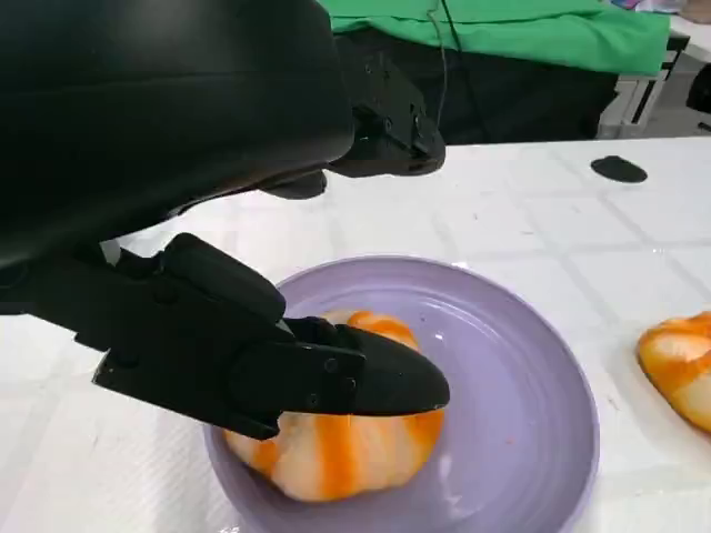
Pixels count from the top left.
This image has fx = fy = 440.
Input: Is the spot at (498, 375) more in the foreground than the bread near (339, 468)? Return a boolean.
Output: False
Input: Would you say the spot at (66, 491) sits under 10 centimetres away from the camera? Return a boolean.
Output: False
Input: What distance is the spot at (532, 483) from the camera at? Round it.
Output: 21 centimetres
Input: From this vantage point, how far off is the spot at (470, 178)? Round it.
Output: 47 centimetres
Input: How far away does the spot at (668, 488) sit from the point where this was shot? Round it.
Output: 22 centimetres
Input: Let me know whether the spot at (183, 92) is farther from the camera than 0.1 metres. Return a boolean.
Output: False
